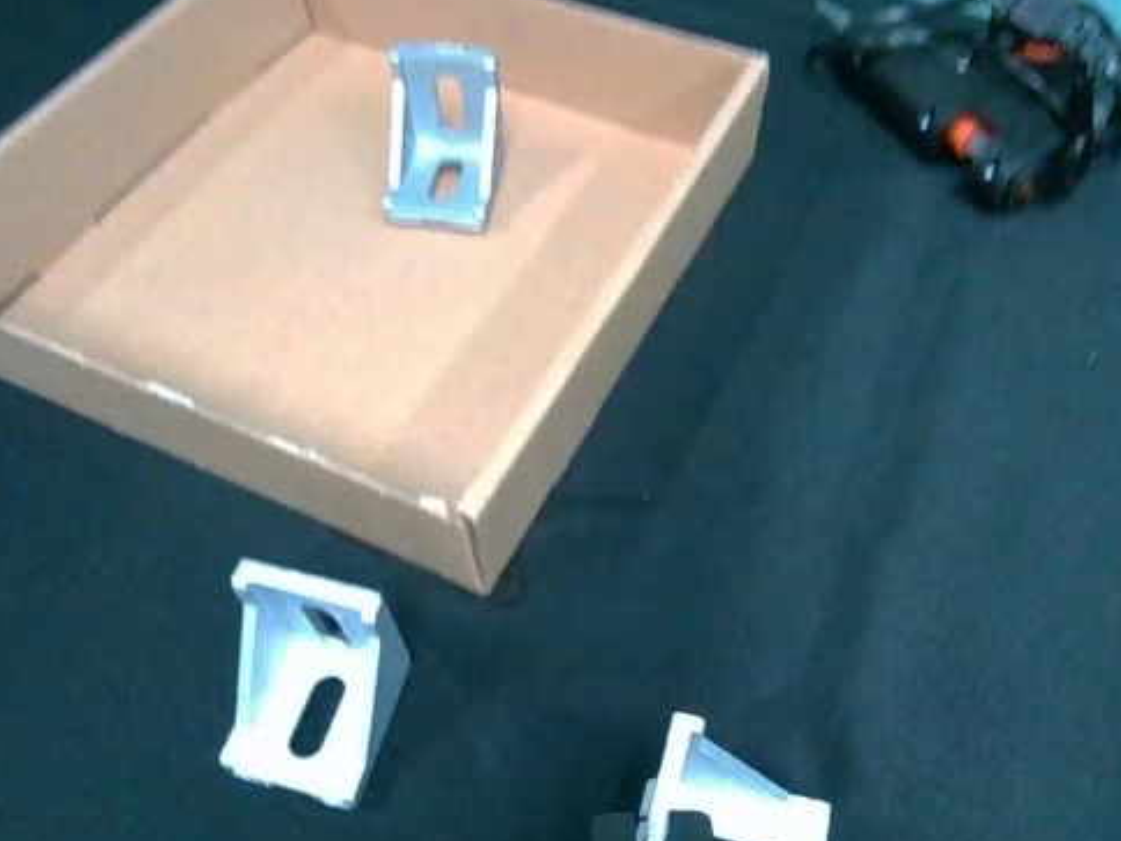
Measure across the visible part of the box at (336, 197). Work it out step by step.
Physical size ≈ 20.6 cm
Opposite edges: (72, 79), (643, 334)
Size in the image = sqrt((643 - 72)^2 + (334 - 79)^2) = 625 px
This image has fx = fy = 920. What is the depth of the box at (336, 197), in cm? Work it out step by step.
Depth = focal length * physical size / size in the image = 920 * 20.6 / 625 = 30.3 cm
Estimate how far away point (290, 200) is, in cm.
32.3
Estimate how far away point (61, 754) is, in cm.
22.7
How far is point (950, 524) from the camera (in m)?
0.260
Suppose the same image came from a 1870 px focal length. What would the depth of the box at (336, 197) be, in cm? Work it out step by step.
Depth = focal length * physical size / size in the image = 1870 * 20.6 / 625 = 61.6 cm
